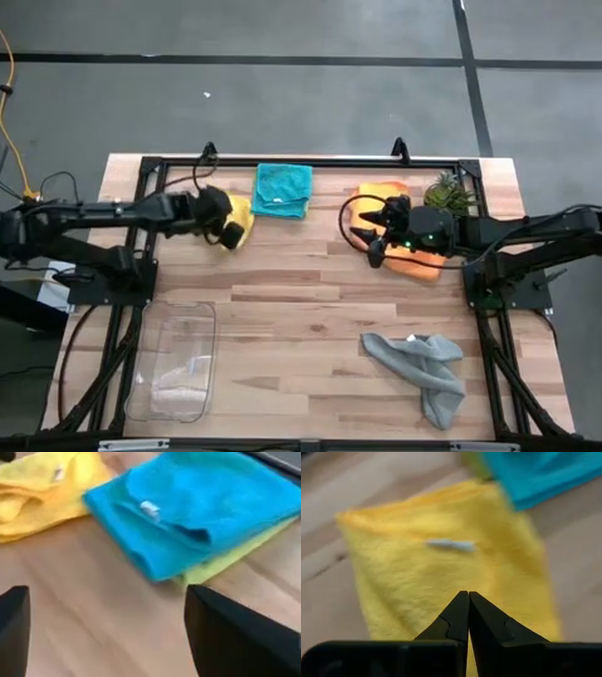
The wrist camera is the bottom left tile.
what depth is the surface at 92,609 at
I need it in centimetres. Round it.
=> Around 37 cm.
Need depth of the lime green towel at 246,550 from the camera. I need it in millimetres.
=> Estimated at 395 mm.
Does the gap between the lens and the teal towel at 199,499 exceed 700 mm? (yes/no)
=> No
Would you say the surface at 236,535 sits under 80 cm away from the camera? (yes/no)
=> Yes
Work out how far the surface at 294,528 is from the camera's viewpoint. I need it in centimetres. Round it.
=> That's 42 cm.
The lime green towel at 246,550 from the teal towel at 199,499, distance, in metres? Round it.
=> Looks like 0.06 m.
